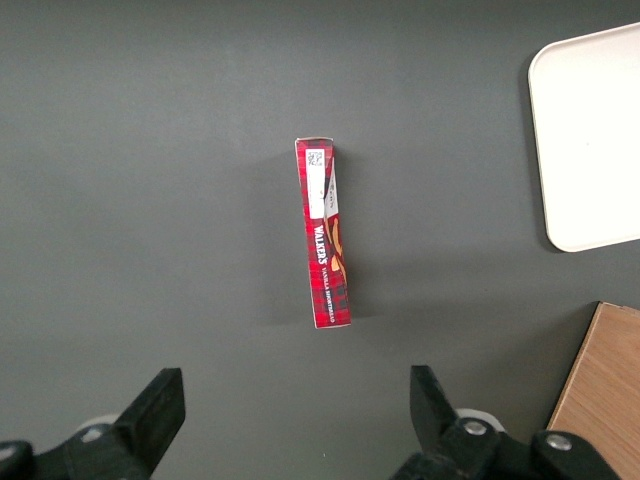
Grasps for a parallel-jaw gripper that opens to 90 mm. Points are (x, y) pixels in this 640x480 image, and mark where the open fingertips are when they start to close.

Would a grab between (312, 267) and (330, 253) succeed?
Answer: No

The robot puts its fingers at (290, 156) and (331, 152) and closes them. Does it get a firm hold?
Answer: No

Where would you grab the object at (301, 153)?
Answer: [[299, 236], [339, 232]]

